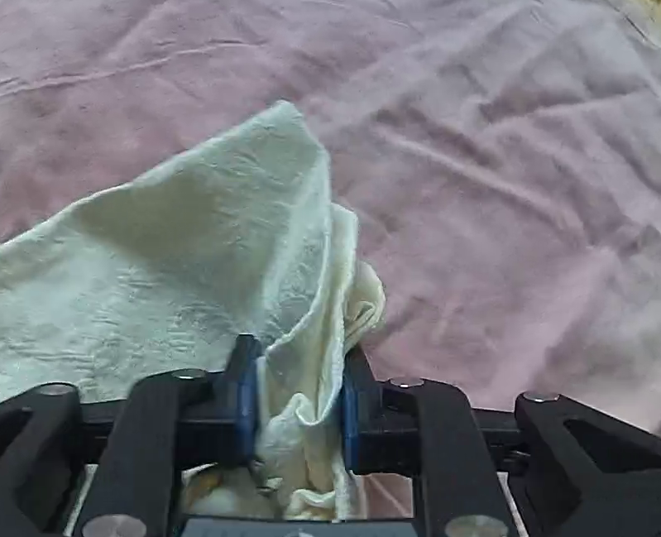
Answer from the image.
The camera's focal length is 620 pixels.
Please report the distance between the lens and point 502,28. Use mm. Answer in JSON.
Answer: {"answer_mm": 247}
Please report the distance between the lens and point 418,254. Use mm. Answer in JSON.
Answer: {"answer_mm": 185}
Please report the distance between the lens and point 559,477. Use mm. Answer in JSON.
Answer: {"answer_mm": 75}
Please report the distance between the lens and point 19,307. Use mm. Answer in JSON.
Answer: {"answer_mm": 130}
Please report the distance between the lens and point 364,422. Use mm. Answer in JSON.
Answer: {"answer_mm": 102}
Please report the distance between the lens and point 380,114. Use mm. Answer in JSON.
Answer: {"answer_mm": 201}
